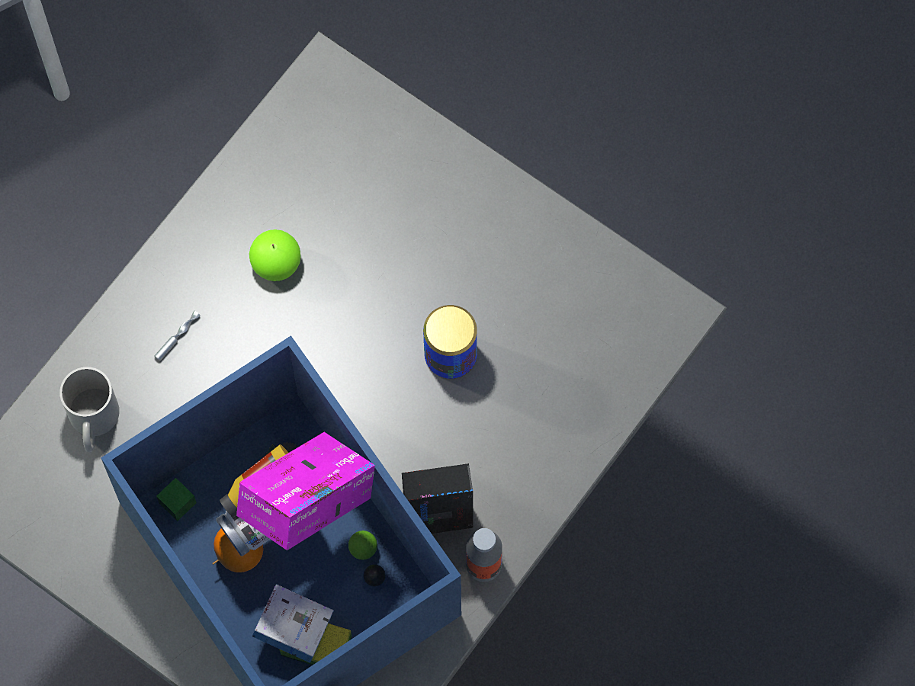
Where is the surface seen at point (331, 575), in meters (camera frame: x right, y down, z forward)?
(-0.173, 0.320, 4.073)

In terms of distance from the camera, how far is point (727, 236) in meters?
5.122

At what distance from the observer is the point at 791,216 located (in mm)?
5133

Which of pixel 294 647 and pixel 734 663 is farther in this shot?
pixel 734 663

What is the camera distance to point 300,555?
13.395 feet

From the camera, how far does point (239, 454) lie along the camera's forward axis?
4130 millimetres

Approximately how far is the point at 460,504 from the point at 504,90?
4.606 ft

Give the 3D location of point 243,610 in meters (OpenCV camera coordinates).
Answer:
(-0.293, 0.367, 4.058)

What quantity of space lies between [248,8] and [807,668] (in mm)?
1524

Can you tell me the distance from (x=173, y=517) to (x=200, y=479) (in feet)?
0.217

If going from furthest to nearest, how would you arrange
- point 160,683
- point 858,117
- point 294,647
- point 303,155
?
point 858,117 > point 160,683 > point 303,155 > point 294,647

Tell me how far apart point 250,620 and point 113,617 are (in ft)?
0.614

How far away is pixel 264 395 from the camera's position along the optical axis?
4065 millimetres

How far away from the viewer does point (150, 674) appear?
16.009 ft

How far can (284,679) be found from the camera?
402.7cm

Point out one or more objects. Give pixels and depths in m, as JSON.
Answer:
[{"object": "box", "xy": [305, 490], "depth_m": 3.833}]

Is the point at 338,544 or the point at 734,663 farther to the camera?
the point at 734,663

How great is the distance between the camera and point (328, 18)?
525.7 cm
